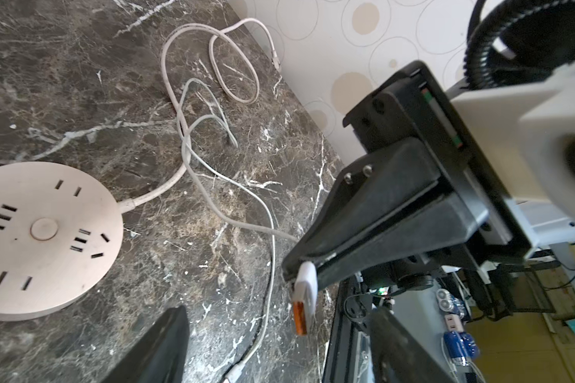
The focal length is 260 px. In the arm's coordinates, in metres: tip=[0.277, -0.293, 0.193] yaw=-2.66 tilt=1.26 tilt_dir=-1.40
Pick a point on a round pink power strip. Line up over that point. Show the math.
Round pink power strip: pixel (22, 239)
Spot straight below the gripper: (115, 357)
Error right in the picture ≈ -0.086 m
Error up in the picture ≈ 0.055 m
Picture right, in the arm's axes = (cos(yaw), sin(yaw)) = (cos(-2.66), sin(-2.66)) = (-0.886, -0.463)
Picture up, in the arm's axes = (-sin(yaw), cos(yaw)) = (0.463, -0.886)
Move = error right × picture right + error up × picture up = -0.086 × (-0.886, -0.463) + 0.055 × (0.463, -0.886) = (0.102, -0.009) m
New position = tip + move = (0.277, -0.293) + (0.102, -0.009) = (0.379, -0.302) m
Length of the move = √(0.102² + (-0.009)²) = 0.102 m
Already lined up (within 0.02 m)? 0.102 ≥ 0.02, so no
